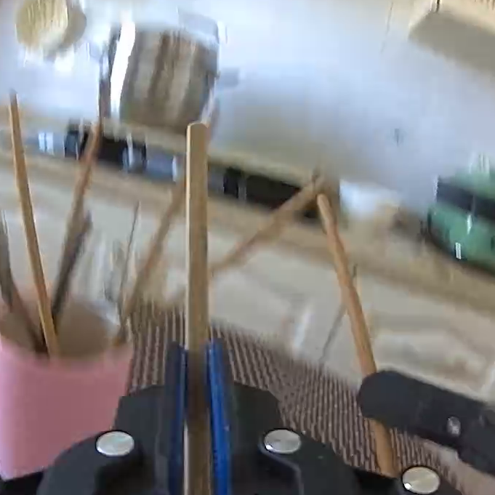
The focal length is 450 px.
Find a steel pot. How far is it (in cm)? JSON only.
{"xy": [157, 76], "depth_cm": 97.6}
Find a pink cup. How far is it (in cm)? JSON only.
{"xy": [48, 404], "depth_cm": 20.1}
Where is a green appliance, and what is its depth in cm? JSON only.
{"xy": [484, 220], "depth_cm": 77.7}
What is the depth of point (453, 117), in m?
1.12
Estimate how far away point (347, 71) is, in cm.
118.0
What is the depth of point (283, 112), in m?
1.26
